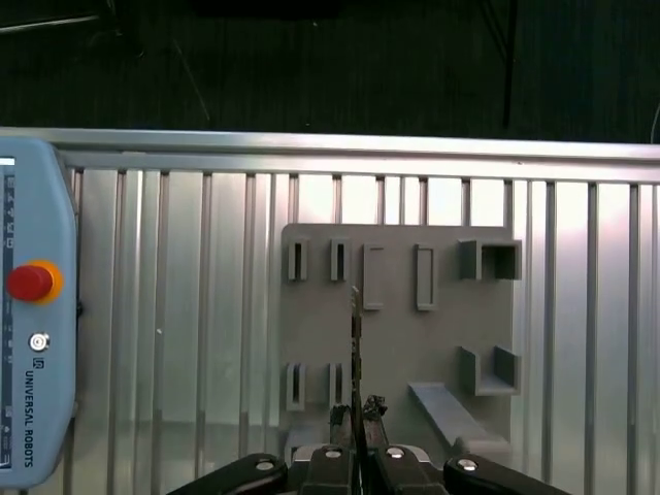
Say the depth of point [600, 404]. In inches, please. 14.6
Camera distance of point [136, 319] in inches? 14.5
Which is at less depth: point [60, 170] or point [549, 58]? point [60, 170]
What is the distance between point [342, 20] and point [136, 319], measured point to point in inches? 42.9
